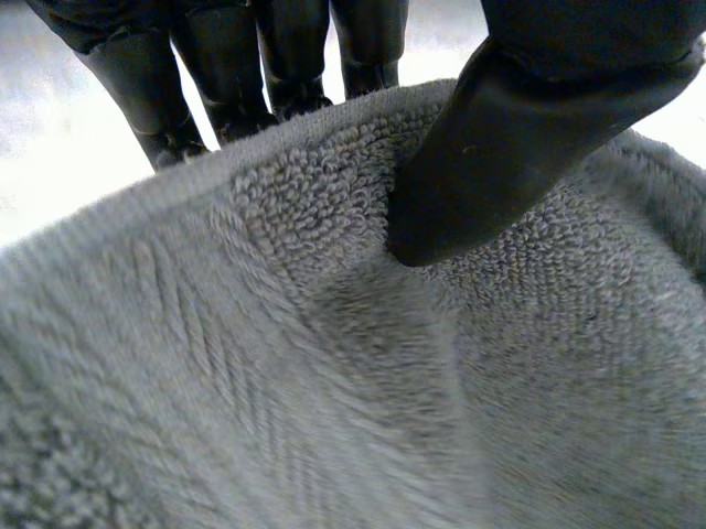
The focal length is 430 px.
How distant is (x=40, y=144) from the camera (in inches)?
21.75
